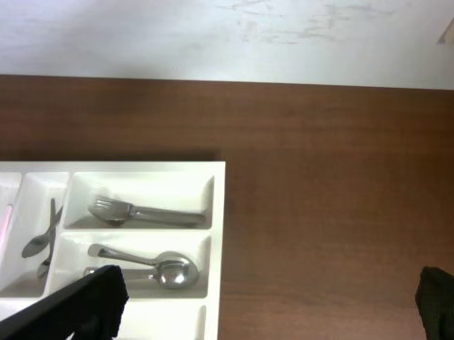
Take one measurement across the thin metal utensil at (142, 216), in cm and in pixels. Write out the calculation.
True span ≈ 19.1 cm
Edge pixels: (88, 207), (195, 226)
Span in pixels = √((195 − 88)² + (226 − 207)²) = 109 px
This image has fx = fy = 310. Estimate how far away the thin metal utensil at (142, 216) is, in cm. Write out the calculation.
Distance = focal length × true span / span in pixels = 310 × 19.1 / 109 = 54.3 cm
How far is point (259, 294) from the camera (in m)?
0.497
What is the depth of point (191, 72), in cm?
62.3
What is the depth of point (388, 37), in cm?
52.0
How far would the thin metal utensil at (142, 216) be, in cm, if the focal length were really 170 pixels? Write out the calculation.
Distance = focal length × true span / span in pixels = 170 × 19.1 / 109 = 29.8 cm
